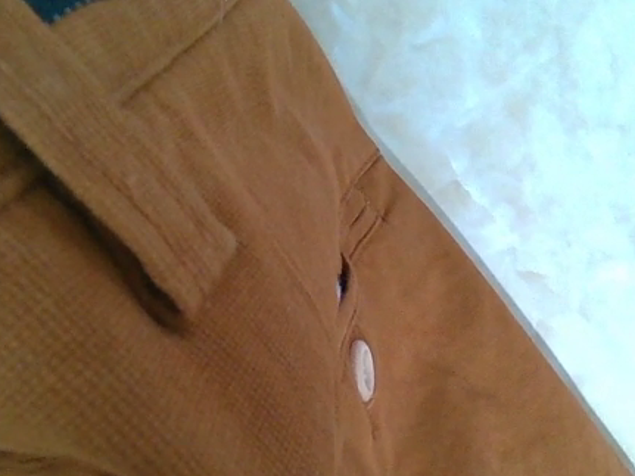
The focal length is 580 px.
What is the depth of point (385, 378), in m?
0.21
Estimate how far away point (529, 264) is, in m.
0.23
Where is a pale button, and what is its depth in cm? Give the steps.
Location: (361, 355)
Opposite edges: (358, 340), (370, 399)
Size in the image = √((370 − 358)² + (399 − 340)²) = 60 px
Actual size ≈ 2.2 cm
Distance = focal length × actual size / size in the image = 580 × 2.2 / 60 = 21.3 cm
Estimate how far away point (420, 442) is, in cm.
21.4
